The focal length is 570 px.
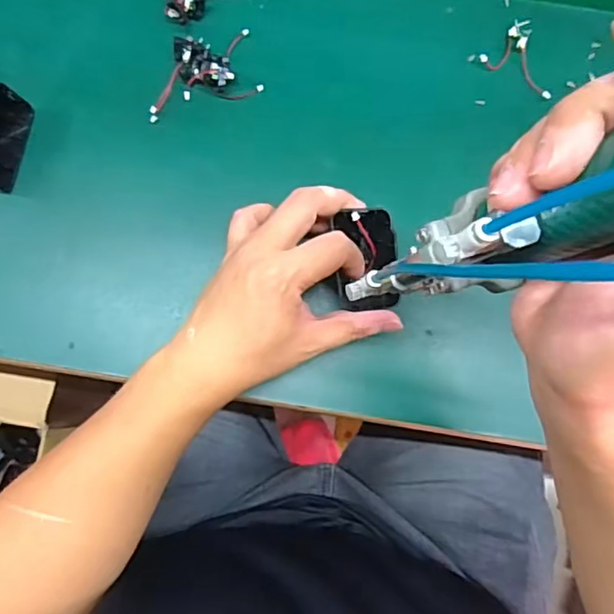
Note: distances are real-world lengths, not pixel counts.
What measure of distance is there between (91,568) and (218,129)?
1.015 feet

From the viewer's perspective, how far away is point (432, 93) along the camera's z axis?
1.466 feet

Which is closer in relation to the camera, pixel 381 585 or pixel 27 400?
pixel 381 585

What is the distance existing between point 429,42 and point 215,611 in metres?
0.43

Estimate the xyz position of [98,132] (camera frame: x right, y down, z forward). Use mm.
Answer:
(-161, -134, 424)

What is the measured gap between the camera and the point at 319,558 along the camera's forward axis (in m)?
0.43

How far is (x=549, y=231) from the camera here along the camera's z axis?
207 millimetres

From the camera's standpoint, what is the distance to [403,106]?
0.45 metres

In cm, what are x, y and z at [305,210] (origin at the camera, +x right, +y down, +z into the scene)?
(-0.1, -6.2, 36.6)

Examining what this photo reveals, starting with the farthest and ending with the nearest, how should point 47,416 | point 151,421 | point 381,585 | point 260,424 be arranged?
1. point 260,424
2. point 47,416
3. point 381,585
4. point 151,421

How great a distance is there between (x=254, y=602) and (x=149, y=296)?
21.2cm

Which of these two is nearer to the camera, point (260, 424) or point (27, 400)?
point (27, 400)

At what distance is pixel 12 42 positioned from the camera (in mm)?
420

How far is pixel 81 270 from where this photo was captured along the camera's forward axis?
41.3cm

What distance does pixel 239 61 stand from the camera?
0.43 meters

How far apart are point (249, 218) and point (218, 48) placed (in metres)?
0.14

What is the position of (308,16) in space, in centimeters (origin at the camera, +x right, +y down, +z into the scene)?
(0.1, -23.1, 44.2)

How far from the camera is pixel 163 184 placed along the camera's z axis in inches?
16.73

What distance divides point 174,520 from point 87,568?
163 mm

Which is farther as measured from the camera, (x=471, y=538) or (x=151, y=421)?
(x=471, y=538)

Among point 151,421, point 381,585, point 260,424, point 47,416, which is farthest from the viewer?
point 260,424

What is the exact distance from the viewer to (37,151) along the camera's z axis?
0.42 m

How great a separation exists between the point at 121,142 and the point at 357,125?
0.18m
